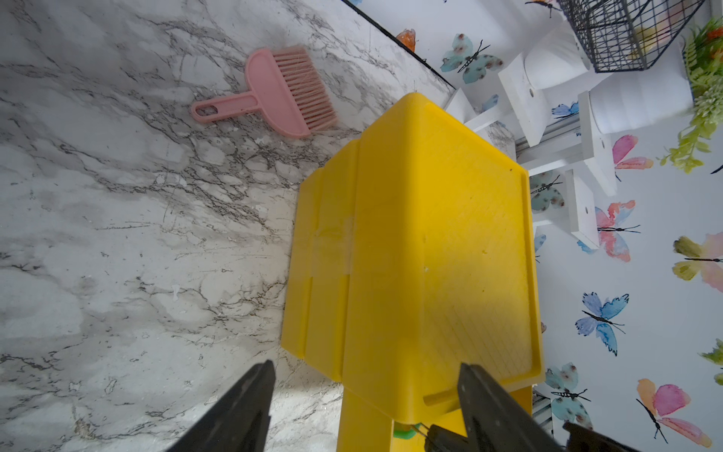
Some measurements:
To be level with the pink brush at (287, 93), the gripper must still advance 33.6 centimeters.
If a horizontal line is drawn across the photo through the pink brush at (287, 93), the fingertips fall below it.
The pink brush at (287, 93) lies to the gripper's left.
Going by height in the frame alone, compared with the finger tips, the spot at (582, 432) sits lower.
